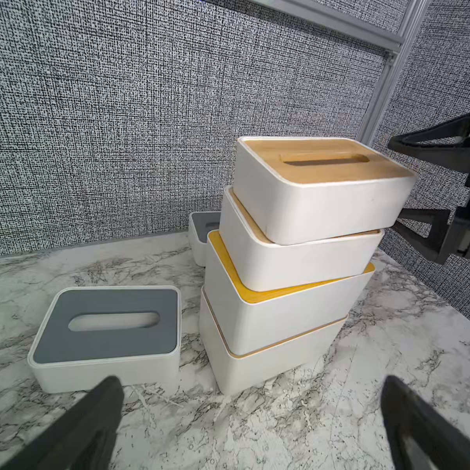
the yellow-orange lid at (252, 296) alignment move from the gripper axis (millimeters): 7 to the right, 86 down
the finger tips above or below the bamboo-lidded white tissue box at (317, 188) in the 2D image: below
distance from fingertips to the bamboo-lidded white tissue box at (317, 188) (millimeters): 169
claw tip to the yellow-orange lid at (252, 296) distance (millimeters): 181
